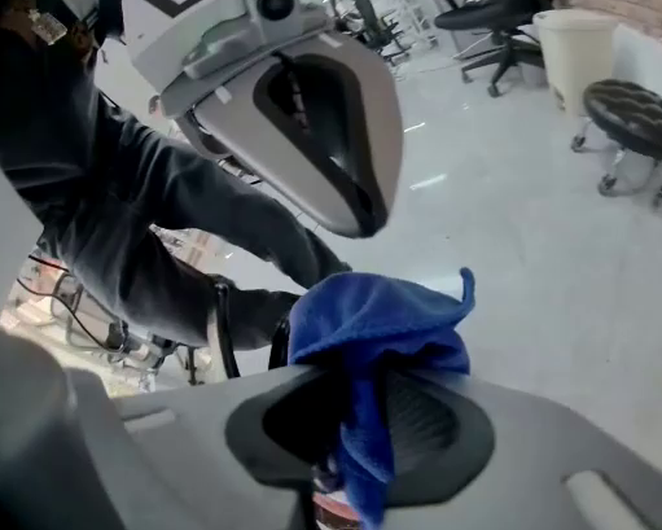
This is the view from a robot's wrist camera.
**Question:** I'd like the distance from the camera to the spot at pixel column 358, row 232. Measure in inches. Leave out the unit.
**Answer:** 3.1

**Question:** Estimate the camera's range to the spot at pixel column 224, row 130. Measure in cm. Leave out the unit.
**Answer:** 7.5

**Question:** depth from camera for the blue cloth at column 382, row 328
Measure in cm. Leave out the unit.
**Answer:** 8.9

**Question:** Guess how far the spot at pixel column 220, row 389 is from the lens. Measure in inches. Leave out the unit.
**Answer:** 2.4

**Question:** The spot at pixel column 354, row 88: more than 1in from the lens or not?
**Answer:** yep

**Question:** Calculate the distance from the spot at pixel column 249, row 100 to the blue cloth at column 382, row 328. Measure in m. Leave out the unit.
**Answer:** 0.126

